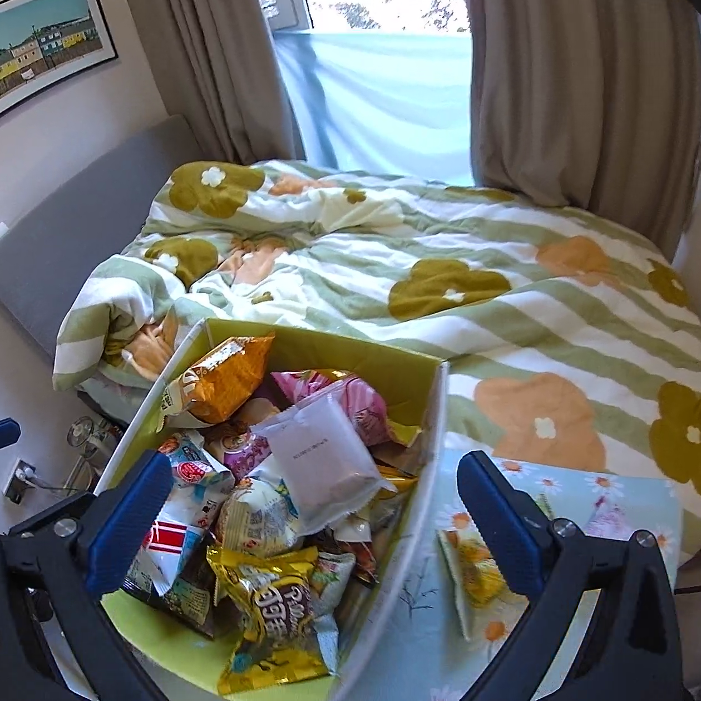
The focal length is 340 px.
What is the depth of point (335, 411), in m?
0.266
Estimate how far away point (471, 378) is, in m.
0.578
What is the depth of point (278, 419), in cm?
28.3
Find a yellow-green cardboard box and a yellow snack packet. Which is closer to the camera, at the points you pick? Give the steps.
Yellow-green cardboard box: at (411, 380), depth ≈ 30.7 cm
Yellow snack packet: at (213, 388), depth ≈ 27.6 cm
Depths: 27.6 < 30.7
Closer to the camera: yellow snack packet
